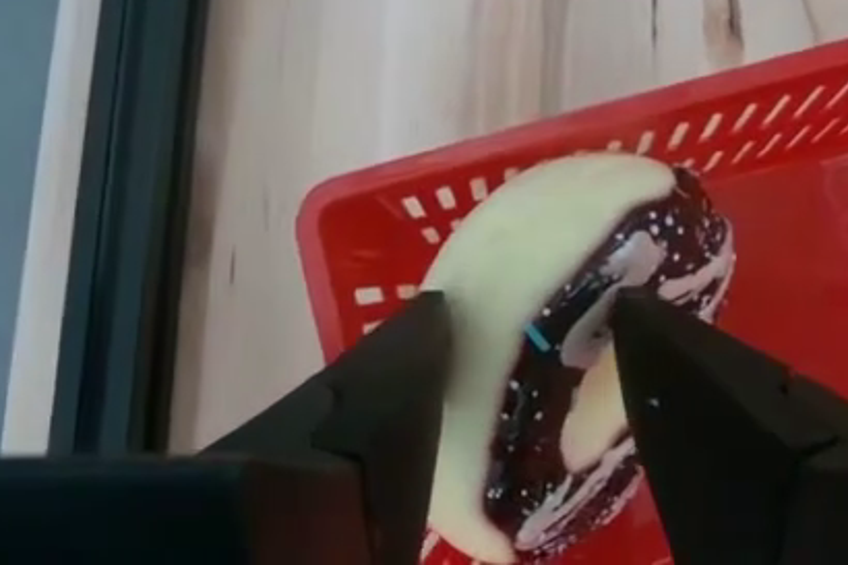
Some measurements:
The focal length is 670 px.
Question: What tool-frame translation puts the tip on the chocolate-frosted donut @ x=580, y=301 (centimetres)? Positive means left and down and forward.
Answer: (-0.6, -0.6, -0.6)

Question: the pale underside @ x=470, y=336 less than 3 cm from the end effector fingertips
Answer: Yes.

